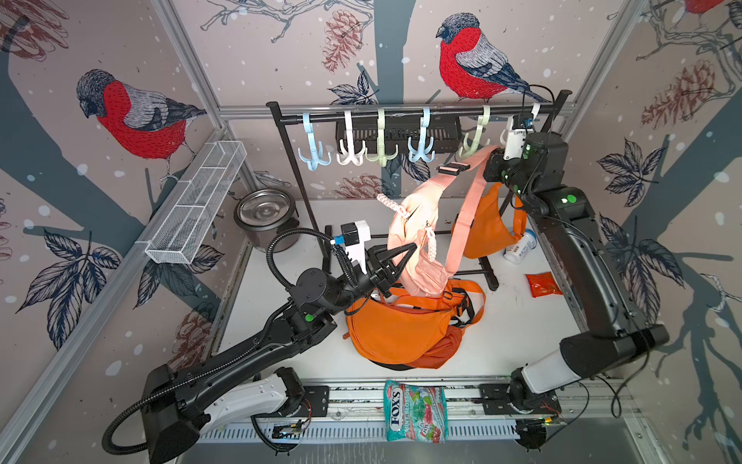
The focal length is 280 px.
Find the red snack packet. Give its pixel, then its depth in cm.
(541, 284), 94.5 cm
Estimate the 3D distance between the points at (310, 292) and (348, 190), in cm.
83.6
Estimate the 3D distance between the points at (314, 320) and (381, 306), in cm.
37.9
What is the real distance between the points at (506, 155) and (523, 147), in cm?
9.0
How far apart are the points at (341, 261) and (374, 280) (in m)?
0.066
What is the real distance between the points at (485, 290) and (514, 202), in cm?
31.8
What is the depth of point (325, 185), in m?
1.234
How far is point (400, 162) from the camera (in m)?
1.148
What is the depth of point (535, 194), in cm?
50.6
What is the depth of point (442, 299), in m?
0.910
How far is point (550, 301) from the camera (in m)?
0.933
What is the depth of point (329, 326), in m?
0.513
